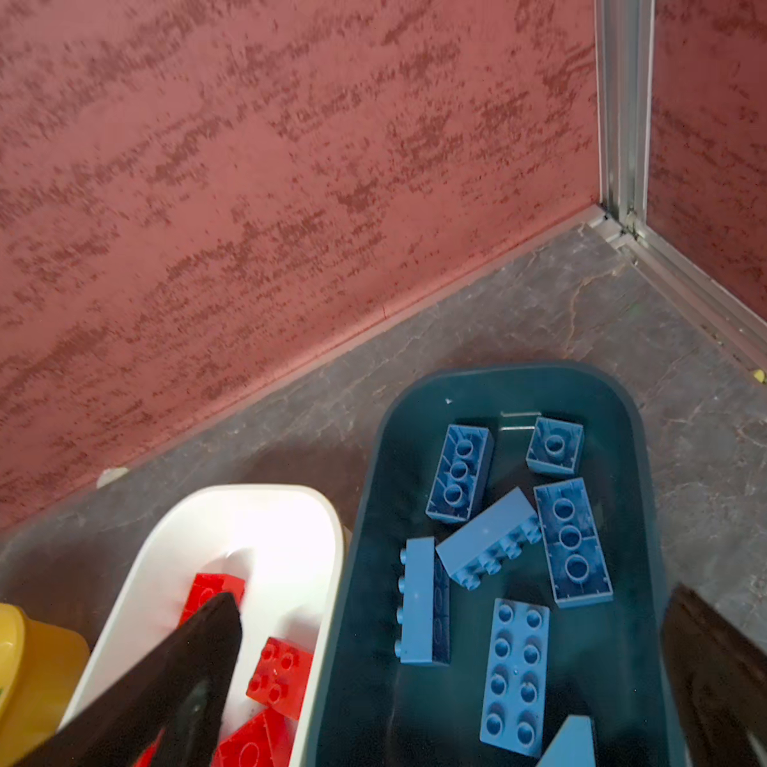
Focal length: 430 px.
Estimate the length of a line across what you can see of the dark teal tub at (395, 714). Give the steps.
Real size ≈ 16.4 cm
Edges: (347, 564), (662, 564)
Apparent size = 662 - 347 = 315 px
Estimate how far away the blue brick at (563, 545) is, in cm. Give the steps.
Real size ≈ 3.2 cm
Edges: (545, 549), (598, 538)
Apparent size = sqrt((598 - 545)^2 + (549 - 538)^2) = 54 px
Distance from the camera = focal length * real size / apparent size = 430 * 3.2 / 54 = 25.5 cm
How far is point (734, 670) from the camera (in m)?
0.070
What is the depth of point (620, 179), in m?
0.433
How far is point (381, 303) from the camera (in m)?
0.460
